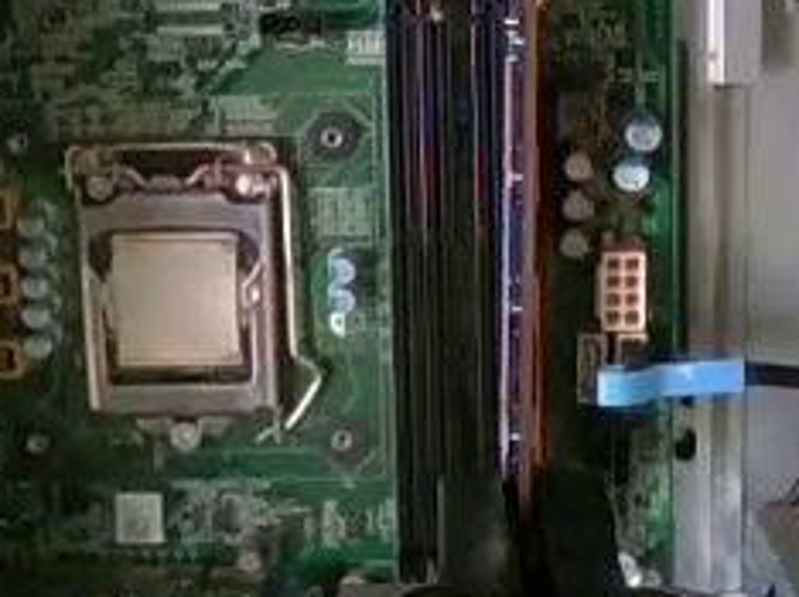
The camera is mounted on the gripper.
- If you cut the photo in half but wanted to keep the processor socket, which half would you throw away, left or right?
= right
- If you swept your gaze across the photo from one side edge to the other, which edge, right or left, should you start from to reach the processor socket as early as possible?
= left
